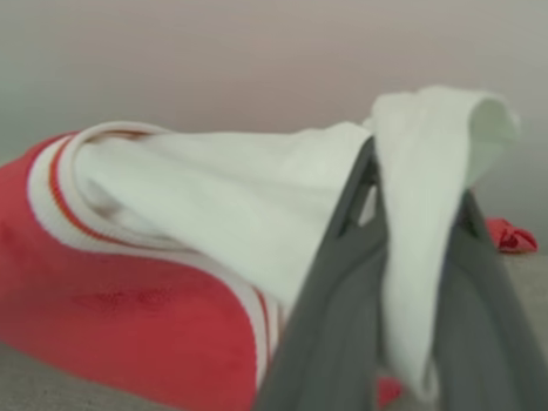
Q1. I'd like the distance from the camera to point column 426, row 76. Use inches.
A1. Looks like 14.8 inches.

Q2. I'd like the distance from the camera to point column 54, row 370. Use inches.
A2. Looks like 11.1 inches.

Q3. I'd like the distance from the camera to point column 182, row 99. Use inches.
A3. Looks like 18.3 inches.

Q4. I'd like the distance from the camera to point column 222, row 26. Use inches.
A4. Looks like 15.5 inches.

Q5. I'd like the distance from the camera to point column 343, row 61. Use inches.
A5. Looks like 15.2 inches.

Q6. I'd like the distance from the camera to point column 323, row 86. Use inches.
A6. Looks like 16.2 inches.

